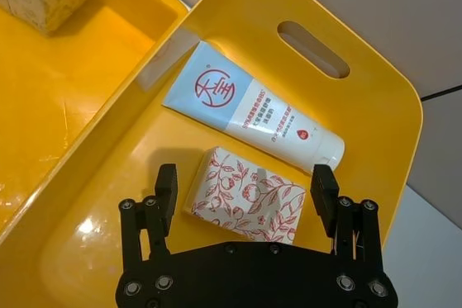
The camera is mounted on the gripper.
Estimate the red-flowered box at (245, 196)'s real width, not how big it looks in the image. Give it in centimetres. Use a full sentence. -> For the red-flowered box at (245, 196), the width is 6.0 centimetres.
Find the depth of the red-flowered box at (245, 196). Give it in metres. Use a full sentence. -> From the viewpoint of this photo, the red-flowered box at (245, 196) is 0.284 metres away.
